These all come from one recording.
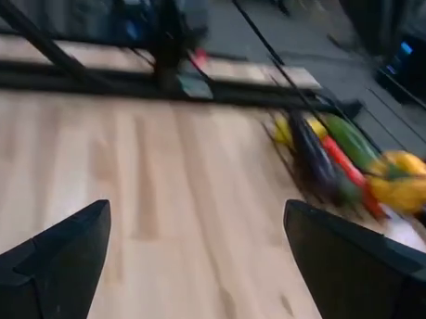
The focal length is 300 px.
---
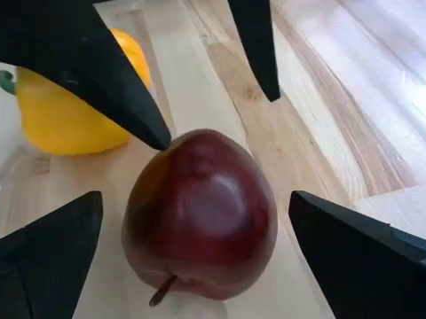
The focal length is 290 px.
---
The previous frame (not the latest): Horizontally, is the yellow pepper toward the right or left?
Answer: Right.
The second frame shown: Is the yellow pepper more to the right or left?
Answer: Left.
